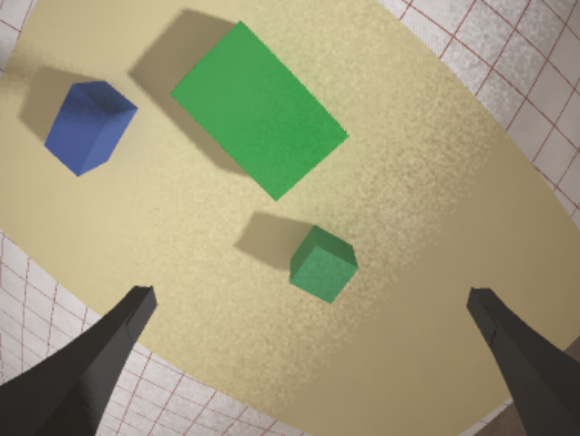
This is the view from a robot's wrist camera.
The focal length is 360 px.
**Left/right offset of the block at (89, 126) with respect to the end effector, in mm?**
Left: 128 millimeters.

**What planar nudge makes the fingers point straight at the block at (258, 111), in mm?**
Left: 29 millimeters and up: 46 millimeters.

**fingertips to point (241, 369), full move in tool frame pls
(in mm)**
Left: 62 millimeters, down: 173 millimeters and forward: 126 millimeters.

